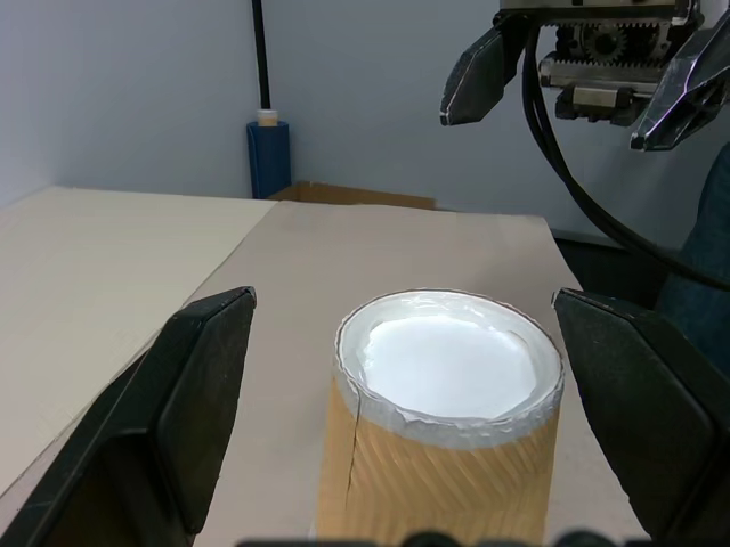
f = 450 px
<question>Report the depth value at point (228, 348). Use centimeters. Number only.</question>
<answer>8.4</answer>
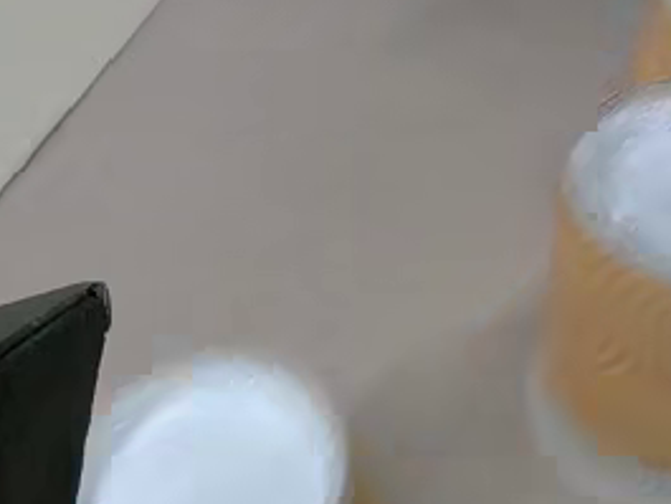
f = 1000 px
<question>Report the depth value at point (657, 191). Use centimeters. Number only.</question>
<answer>19.2</answer>
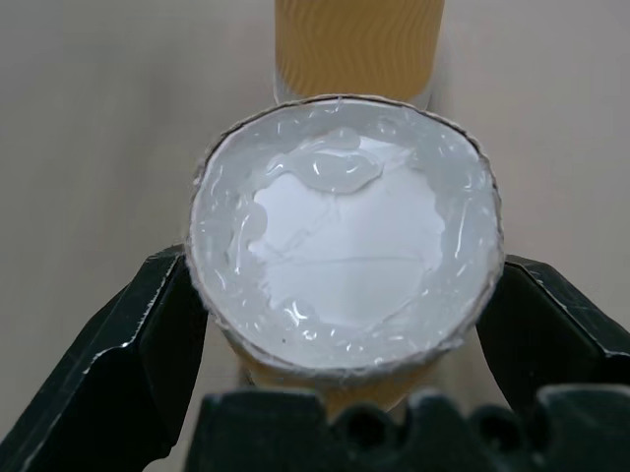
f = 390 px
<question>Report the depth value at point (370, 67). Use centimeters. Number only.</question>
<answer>12.5</answer>
